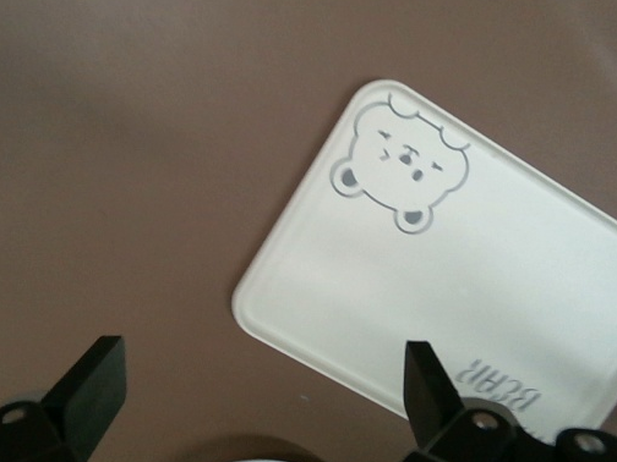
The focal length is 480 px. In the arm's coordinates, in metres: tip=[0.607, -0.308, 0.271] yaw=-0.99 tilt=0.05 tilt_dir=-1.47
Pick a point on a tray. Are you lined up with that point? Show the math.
Tray: pixel (418, 234)
Spot straight below the gripper: (271, 221)
Offset right in the image ≈ 0.137 m
Offset up in the image ≈ -0.014 m
Image right, in the arm's axes = (cos(yaw), sin(yaw)) = (cos(-0.99), sin(-0.99)) = (0.549, -0.836)
Image up, in the arm's axes = (-sin(yaw), cos(yaw)) = (0.836, 0.549)
Move = offset right * image right + offset up * image up = 0.137 * (0.549, -0.836) + (-0.014) * (0.836, 0.549) = (0.064, -0.122) m
Goal = tip + move = (0.607, -0.308) + (0.064, -0.122) = (0.671, -0.430) m
Distance to move = sqrt(0.064^2 + (-0.122)^2) = 0.138 m
Lined up (within 0.02 m)? 0.138 >= 0.02, so no
